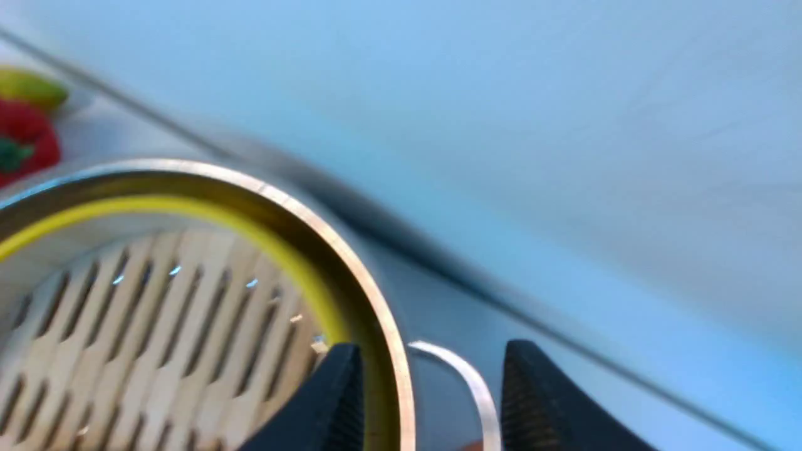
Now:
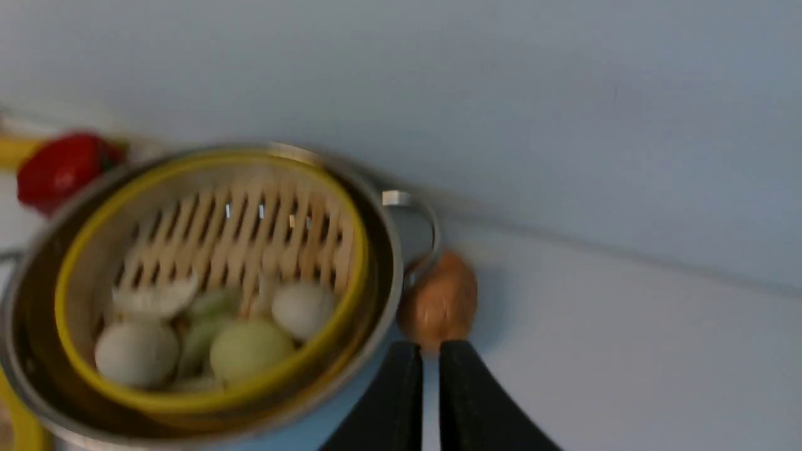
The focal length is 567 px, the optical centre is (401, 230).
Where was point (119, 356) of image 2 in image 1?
out of view
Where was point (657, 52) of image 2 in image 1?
out of view
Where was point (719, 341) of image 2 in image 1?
out of view
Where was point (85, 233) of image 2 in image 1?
out of view
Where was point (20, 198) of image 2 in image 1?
out of view
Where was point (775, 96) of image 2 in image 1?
out of view
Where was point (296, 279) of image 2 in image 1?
out of view
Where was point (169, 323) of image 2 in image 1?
out of view
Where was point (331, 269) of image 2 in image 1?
out of view
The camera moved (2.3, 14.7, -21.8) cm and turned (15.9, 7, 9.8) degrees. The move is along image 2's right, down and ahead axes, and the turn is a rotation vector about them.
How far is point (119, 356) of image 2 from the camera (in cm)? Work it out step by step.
Match in image 1: out of view, so can't triangulate
Estimated depth ≈ 35.9 cm
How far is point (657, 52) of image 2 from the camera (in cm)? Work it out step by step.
Match in image 1: out of view, so can't triangulate
Estimated depth ≈ 32.8 cm
